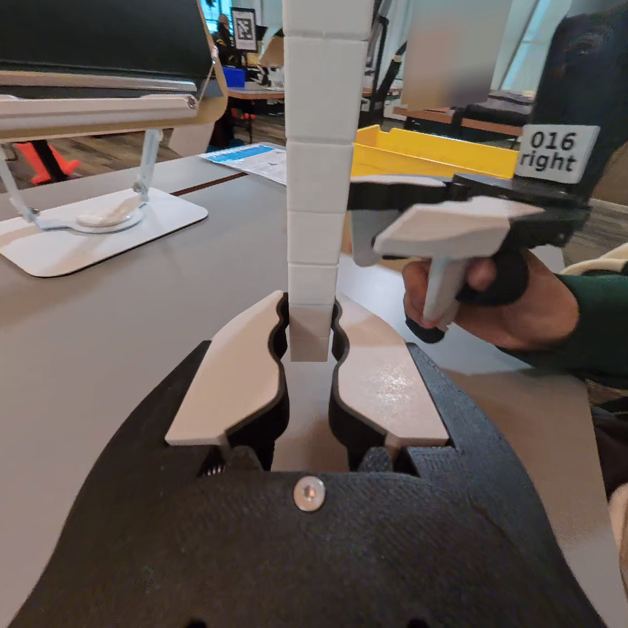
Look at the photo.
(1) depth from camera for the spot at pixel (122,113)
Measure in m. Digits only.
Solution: 0.244
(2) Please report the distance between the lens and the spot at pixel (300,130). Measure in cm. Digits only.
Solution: 7.2
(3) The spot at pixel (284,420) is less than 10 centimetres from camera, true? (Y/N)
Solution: Y.
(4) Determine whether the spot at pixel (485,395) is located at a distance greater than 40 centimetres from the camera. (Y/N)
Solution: N.
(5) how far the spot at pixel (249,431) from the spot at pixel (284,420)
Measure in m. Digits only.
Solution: 0.014
